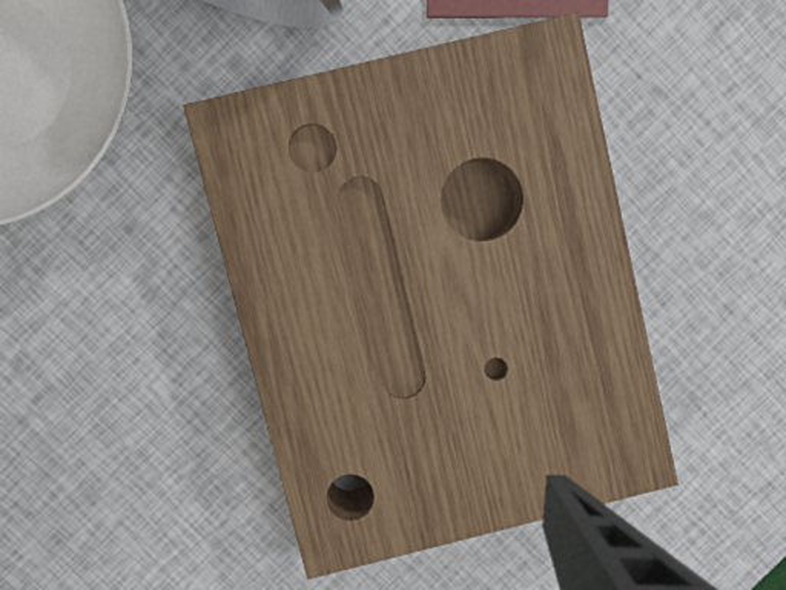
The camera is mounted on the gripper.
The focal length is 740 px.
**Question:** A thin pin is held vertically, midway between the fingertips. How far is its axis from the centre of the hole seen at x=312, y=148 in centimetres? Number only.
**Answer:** 7.7

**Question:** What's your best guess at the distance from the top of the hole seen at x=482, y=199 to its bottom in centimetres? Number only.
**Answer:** 1.8

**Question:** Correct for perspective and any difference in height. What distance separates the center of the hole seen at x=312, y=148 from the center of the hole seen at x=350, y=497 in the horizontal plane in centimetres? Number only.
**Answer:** 14.9

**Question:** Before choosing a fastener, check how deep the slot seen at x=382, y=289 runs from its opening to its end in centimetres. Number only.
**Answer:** 0.4

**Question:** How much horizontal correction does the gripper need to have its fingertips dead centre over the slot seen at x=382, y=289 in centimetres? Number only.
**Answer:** 3.2

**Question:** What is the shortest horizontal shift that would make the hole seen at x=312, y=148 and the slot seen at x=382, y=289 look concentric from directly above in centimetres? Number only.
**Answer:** 6.5

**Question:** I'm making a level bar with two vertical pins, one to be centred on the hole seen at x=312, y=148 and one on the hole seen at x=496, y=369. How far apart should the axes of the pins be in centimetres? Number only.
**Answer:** 12.1

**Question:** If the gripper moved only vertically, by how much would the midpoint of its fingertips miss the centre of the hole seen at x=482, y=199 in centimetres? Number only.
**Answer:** 8.8

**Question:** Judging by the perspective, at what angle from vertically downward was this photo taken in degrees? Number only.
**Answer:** 5

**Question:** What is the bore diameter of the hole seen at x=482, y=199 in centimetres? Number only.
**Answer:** 3.5

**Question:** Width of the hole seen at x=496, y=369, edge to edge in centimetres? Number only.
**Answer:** 1.0

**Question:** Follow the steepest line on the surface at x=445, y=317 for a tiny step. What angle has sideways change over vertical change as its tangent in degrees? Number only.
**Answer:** 90

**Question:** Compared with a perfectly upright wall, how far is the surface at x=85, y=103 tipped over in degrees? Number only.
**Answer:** 57

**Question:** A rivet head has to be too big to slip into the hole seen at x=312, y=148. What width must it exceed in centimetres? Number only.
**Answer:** 2.0

